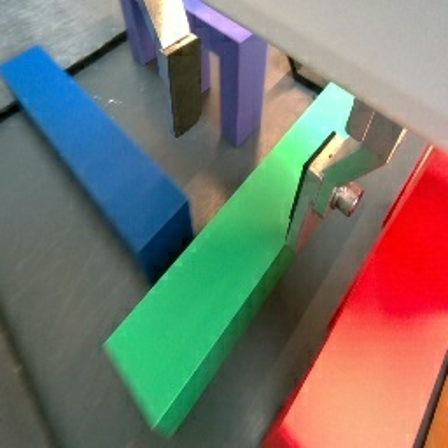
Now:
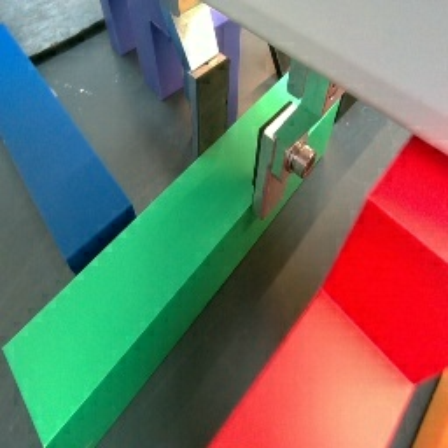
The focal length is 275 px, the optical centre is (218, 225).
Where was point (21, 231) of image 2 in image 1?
[76, 234]
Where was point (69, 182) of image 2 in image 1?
[128, 185]
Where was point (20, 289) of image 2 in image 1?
[83, 285]
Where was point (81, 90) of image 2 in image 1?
[110, 100]
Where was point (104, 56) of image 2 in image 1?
[127, 67]
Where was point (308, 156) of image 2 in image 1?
moved
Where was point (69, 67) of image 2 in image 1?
[96, 79]
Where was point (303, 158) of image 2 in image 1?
moved
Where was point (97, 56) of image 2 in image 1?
[120, 67]
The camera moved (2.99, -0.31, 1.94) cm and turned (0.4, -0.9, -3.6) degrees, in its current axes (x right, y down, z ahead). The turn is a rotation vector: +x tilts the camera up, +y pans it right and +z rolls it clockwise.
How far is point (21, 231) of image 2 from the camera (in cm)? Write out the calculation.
In image 1: (76, 234)
Lens distortion: small
Corrected for the turn = (76, 234) rotated by (-0.4, 0.9, 3.6) degrees = (81, 227)
Disparity in x = 81 - 21 = 60 px
Pixels from centre = 81 - 218 = -137 px
Depth = (focal length * move right - pixels from centre * move ahead) / disparity = (275 * 2.99 - (-137) * 1.94) / 60 = (822.25 - (-265.78)) / 60 = 1088.03 / 60 = 18.1 cm
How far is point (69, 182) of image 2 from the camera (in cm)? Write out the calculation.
In image 1: (128, 185)
Lens distortion: small, but non-square pixels can throw off triangulation
Depth: about 14.6 cm
